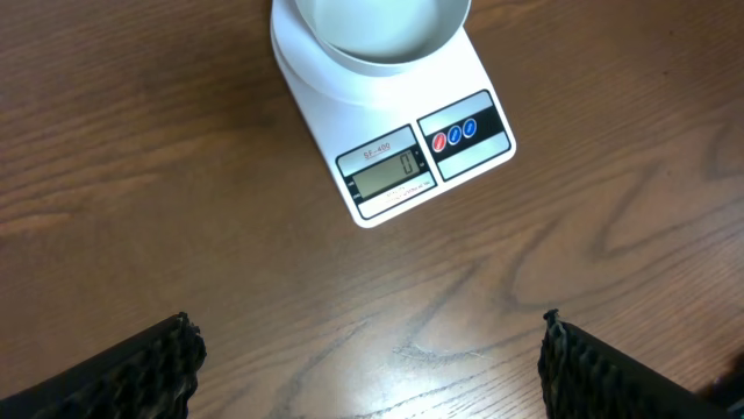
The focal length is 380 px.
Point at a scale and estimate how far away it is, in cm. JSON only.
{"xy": [412, 132], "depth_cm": 30.5}
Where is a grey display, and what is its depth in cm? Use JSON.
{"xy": [396, 169], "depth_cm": 30.4}
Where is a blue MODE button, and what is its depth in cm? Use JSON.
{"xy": [471, 127], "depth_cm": 31.2}
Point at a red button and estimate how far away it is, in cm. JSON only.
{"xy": [440, 139], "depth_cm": 30.8}
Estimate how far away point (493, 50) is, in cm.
34.0
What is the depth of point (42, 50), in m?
0.297
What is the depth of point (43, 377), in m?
0.279
